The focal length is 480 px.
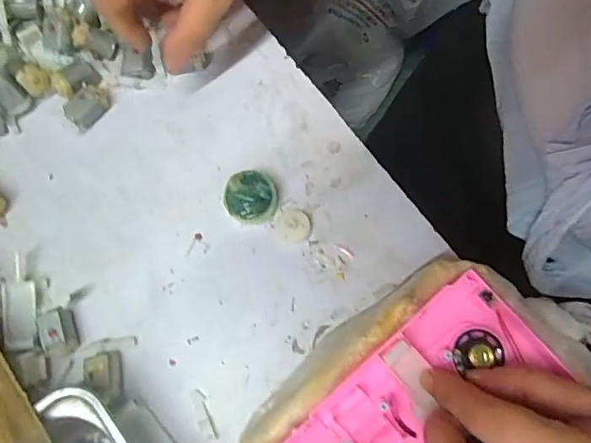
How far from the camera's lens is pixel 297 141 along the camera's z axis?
0.328 meters

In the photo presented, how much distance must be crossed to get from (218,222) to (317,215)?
66mm

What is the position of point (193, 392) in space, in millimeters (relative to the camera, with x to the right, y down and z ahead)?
(-63, 105, 294)

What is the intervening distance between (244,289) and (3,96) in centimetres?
20.5

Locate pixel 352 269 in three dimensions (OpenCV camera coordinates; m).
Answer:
(0.037, 0.031, 0.309)

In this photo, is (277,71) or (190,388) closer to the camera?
(190,388)

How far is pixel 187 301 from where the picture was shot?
30.5 cm

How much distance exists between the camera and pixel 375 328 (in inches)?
10.26

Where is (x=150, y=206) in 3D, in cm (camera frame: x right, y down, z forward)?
(-9.7, -1.0, 32.0)

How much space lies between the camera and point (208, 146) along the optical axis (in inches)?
12.87

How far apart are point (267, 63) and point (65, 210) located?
17.2cm

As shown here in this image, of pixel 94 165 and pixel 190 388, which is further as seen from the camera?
pixel 94 165

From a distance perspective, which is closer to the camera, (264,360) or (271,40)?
(264,360)

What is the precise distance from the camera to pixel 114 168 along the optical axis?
326 millimetres

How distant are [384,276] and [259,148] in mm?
121

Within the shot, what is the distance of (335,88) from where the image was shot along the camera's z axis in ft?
3.167

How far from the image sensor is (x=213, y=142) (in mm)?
327

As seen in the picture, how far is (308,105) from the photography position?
332 millimetres

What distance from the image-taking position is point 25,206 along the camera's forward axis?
319 mm

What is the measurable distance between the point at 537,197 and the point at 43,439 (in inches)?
12.80

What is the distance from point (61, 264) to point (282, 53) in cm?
20.9
